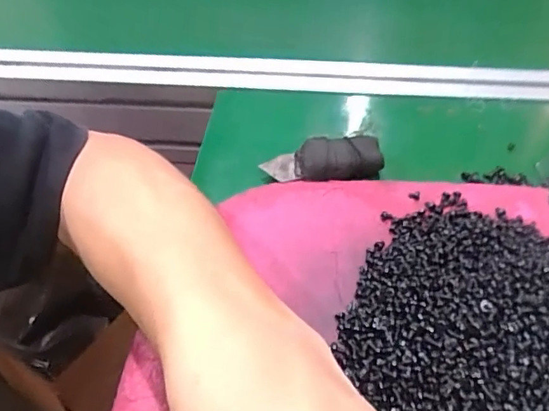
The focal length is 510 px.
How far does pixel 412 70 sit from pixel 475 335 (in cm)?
24.3

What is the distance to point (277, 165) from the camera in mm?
304

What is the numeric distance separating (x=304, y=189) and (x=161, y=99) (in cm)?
16.7

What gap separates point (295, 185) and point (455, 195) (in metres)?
0.090

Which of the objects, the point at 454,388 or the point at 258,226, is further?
the point at 258,226

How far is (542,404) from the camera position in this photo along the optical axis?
18.8 centimetres

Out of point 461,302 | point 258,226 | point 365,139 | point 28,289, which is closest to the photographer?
point 461,302

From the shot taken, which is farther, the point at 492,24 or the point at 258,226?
the point at 492,24

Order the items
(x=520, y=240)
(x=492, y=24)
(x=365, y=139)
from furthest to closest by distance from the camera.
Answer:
1. (x=492, y=24)
2. (x=365, y=139)
3. (x=520, y=240)

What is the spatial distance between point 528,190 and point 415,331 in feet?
0.423

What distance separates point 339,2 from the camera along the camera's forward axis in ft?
1.926

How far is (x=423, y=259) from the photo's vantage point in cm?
23.9

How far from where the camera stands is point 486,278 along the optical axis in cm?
22.2

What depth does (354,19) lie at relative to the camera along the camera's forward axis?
64.8 cm

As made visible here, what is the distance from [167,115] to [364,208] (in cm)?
20.3

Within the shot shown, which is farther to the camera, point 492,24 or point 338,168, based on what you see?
point 492,24

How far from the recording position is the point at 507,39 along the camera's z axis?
0.787 meters

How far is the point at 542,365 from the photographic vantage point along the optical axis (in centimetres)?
19.3

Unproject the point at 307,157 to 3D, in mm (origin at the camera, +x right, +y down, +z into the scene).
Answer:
(20, -29, 302)

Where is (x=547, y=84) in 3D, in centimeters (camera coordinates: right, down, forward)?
(20.7, -9.2, 37.8)

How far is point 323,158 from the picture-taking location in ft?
0.990

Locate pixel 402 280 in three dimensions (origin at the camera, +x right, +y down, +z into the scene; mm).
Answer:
(59, 35, 233)

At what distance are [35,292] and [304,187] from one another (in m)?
0.872
